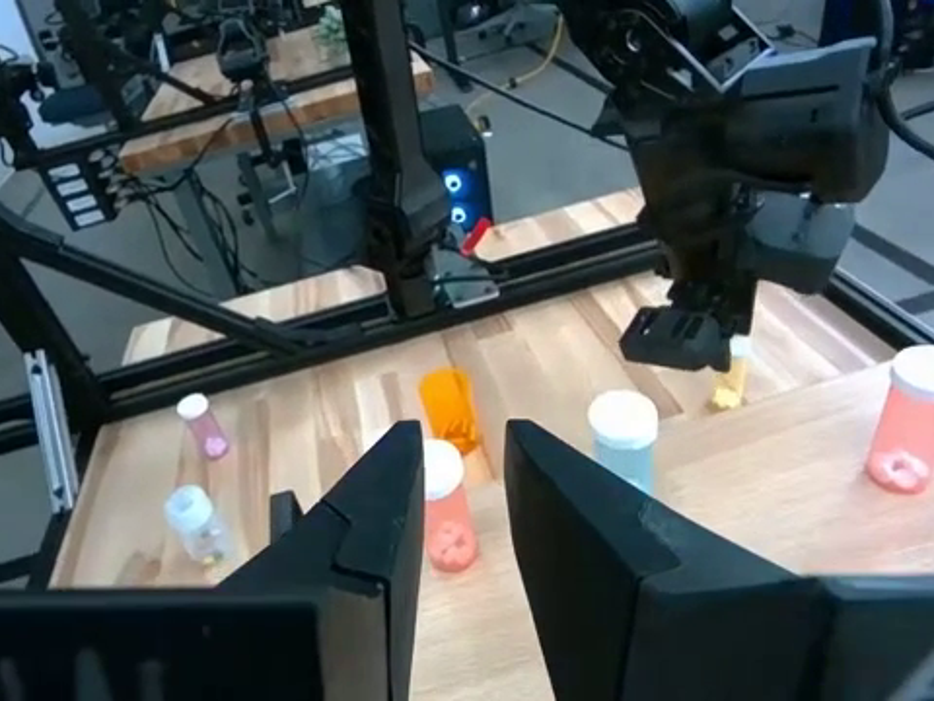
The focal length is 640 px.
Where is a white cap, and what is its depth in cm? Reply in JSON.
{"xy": [621, 409], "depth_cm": 25.4}
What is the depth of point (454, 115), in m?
2.221
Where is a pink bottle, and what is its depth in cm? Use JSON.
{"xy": [933, 390], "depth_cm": 23.1}
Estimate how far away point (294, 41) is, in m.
1.810
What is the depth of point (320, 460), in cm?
56.3
